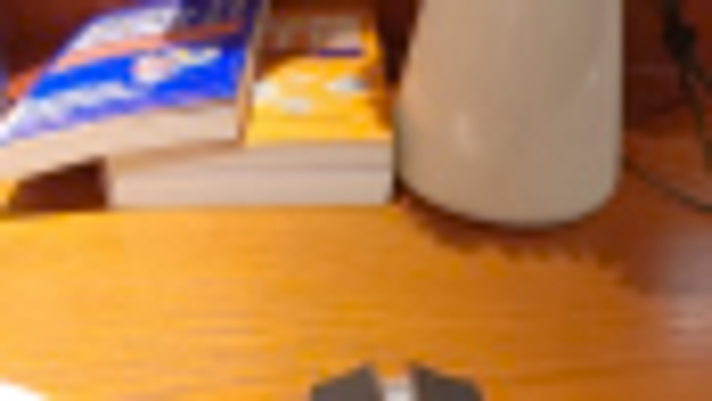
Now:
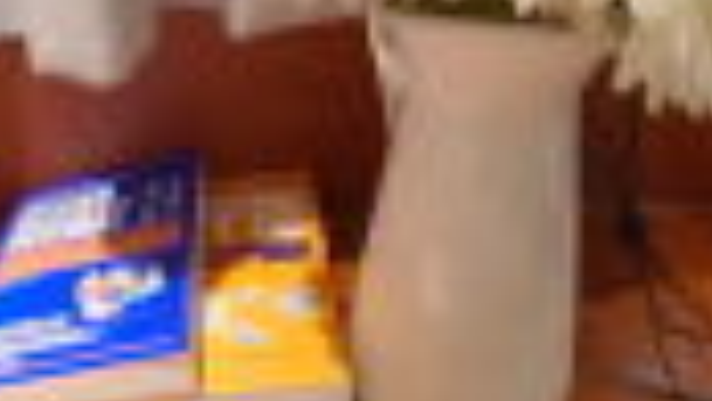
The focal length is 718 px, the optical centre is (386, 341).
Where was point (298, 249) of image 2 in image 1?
[353, 52]
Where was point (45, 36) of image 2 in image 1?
out of view
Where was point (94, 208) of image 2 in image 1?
[159, 17]
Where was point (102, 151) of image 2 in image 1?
out of view
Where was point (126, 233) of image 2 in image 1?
[188, 30]
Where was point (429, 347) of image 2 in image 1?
[472, 106]
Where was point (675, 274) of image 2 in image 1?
out of view
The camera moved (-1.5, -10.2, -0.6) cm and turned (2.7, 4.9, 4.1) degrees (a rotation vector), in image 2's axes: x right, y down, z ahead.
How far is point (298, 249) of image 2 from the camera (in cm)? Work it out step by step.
In image 1: (353, 52)
Lens distortion: too large to triangulate
Depth ≈ 43.7 cm
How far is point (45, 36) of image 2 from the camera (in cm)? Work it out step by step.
In image 1: out of view, so can't triangulate
Depth ≈ 28.2 cm
